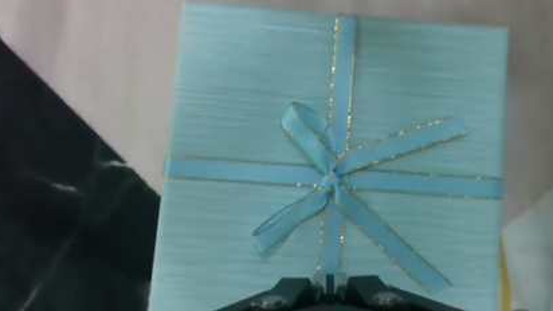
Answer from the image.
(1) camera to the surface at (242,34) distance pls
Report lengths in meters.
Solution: The surface at (242,34) sits about 0.27 m away.
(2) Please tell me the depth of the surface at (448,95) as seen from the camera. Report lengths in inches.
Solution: 10 in from the camera.
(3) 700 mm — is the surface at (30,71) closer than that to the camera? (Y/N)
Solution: Y
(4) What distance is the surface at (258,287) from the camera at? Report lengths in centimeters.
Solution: I'd say 25 cm.
